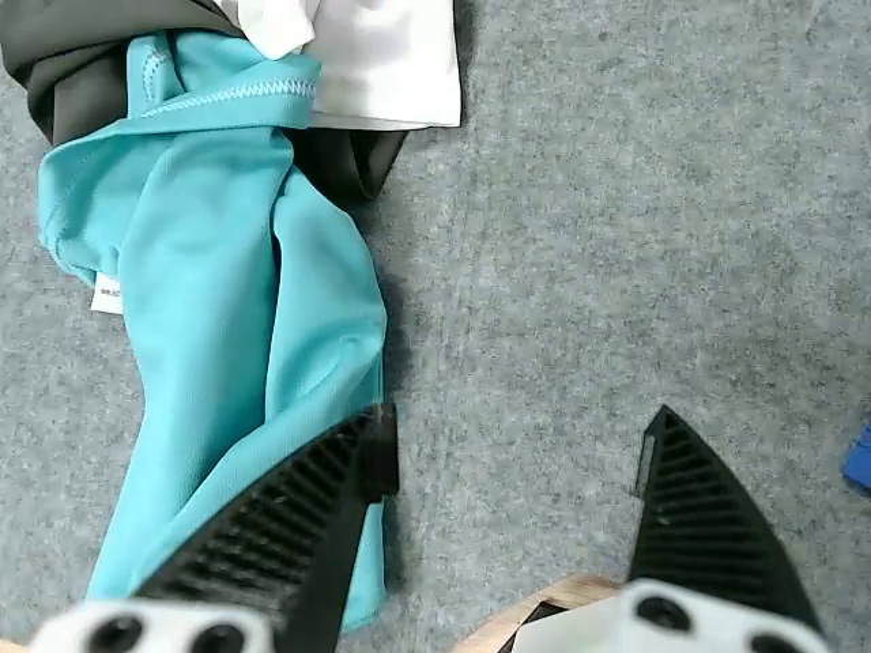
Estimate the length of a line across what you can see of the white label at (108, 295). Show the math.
Physical span ≈ 1.5 cm
Endpoints: (106, 312), (111, 277)
Span in pixels = √((111 − 106)² + (312 − 277)²) = 35 px
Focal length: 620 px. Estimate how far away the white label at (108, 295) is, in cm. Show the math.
Depth = focal length × physical span ÷ span in pixels = 620 × 1.5 ÷ 35 = 26.6 cm
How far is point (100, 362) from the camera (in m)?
0.308
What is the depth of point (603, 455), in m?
0.246
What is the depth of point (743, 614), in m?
0.074
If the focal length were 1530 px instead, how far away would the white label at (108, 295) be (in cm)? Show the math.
Depth = focal length × physical span ÷ span in pixels = 1530 × 1.5 ÷ 35 = 65.6 cm
